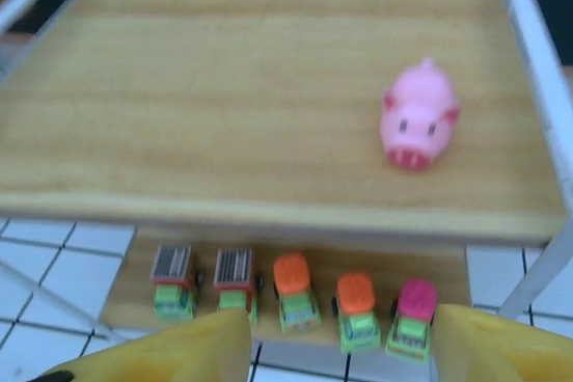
To reach the horizontal middle of the picture, the small pink plastic pig must slide left.
between the orange-topped toy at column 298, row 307 and the shelf board at column 128, row 308, the one closer to the fingertips is the orange-topped toy.
The depth of the shelf board at column 128, row 308 relative to the small pink plastic pig, from the camera's perspective: farther.
